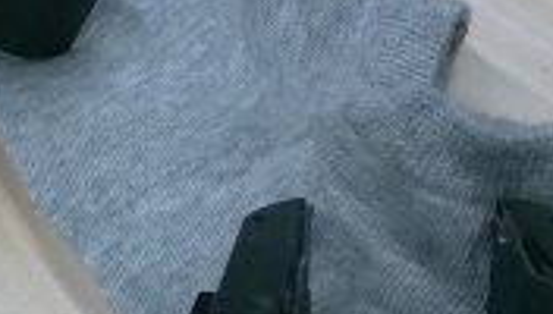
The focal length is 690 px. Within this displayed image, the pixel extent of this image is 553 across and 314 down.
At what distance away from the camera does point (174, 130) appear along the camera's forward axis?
0.437 feet

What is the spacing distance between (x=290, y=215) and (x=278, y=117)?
3.8 cm

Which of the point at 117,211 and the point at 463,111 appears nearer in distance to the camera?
the point at 463,111

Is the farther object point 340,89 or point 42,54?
point 42,54

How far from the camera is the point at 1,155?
154 millimetres

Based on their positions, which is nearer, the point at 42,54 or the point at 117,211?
the point at 117,211

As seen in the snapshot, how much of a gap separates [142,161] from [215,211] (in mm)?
21

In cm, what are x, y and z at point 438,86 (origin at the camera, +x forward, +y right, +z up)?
(10.7, 2.6, 1.1)

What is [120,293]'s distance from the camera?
0.111 metres

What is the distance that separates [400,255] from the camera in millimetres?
98

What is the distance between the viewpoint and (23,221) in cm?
14.3

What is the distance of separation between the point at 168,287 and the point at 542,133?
0.200 ft

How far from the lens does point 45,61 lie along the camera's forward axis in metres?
0.154

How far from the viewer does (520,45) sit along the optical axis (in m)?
0.139

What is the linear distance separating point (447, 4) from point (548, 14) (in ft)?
0.140

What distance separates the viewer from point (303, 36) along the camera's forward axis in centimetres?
12.8

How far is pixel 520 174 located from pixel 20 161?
95mm

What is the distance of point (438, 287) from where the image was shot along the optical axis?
95 millimetres

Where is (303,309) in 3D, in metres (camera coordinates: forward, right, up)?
(0.082, 0.003, -0.019)

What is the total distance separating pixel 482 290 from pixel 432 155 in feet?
0.067

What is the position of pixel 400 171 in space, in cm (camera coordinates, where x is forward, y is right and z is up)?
(9.9, 1.8, -0.2)

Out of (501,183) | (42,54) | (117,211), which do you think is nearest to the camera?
(501,183)

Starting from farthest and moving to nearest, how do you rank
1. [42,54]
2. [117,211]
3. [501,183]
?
[42,54]
[117,211]
[501,183]
